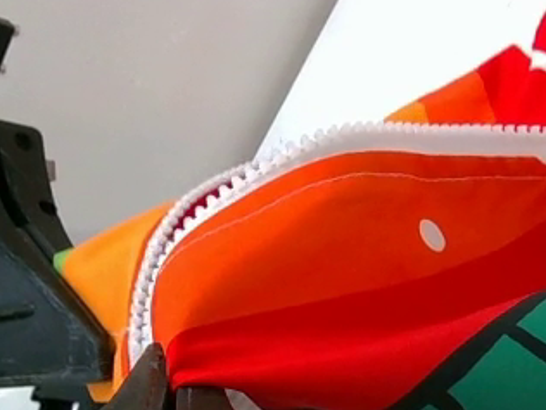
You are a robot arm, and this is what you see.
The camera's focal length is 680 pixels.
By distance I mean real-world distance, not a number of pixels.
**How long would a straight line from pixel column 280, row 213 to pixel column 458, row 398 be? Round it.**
2 inches

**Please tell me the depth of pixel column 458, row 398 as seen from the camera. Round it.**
5 inches

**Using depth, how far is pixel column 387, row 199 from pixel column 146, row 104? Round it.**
26 inches

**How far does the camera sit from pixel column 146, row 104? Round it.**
30 inches

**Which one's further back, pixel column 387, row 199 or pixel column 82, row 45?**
Pixel column 82, row 45

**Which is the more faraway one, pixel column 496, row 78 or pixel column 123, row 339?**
Pixel column 496, row 78

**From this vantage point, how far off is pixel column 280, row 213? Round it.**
6 inches

